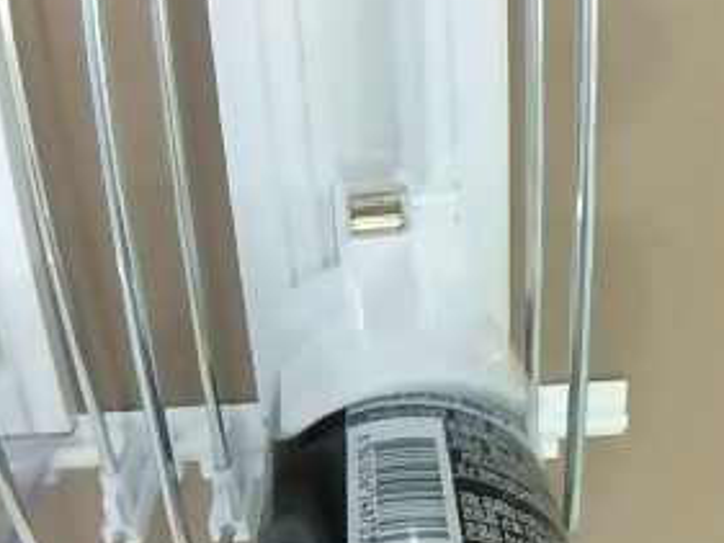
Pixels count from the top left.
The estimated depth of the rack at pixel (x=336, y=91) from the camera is 20.7 cm.
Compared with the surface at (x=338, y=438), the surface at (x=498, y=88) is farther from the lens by 5.3 cm.
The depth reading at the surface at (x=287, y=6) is 19.9 cm.
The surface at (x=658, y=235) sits 22.8 cm from the camera.
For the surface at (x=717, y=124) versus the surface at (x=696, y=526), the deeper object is the surface at (x=696, y=526).
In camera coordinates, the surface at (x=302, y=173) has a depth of 21.4 cm.
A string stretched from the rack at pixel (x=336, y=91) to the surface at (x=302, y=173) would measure 2.1 cm.
